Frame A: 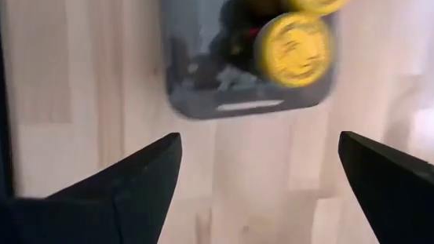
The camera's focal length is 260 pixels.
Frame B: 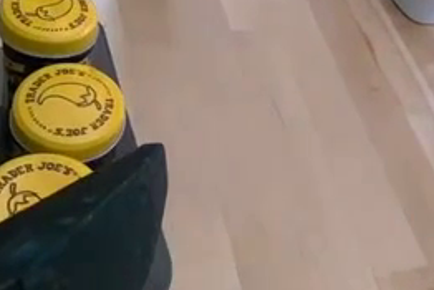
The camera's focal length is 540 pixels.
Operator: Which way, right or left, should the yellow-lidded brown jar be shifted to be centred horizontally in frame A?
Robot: left
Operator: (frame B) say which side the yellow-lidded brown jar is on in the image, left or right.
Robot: left
